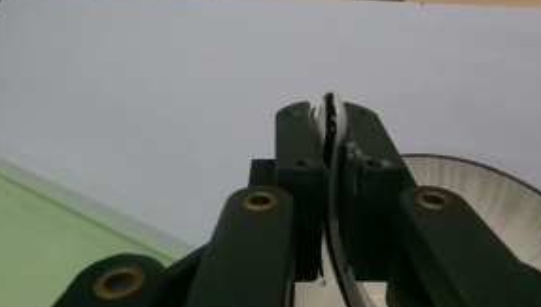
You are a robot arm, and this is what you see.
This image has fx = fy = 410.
At what distance from the camera does pixel (x=271, y=252) appear?
Answer:
6.3 cm
Depth estimate for pixel (x=243, y=74), please.
Answer:
33.7 cm
Estimate the distance between the camera and pixel (x=471, y=88).
Answer:
24.7 cm
Is pixel (x=263, y=129) at less than 20 cm from the camera? Write 1 for yes and 0 for no.
Answer:
0
what's the real distance pixel (x=263, y=129) to pixel (x=471, y=88)
Answer:
14.2 cm
Is distance camera to pixel (x=87, y=222) smaller than 52 cm? Write 1 for yes and 0 for no.
Answer:
1
Compute the depth of pixel (x=502, y=230) in camera coordinates.
Answer:
19.2 cm
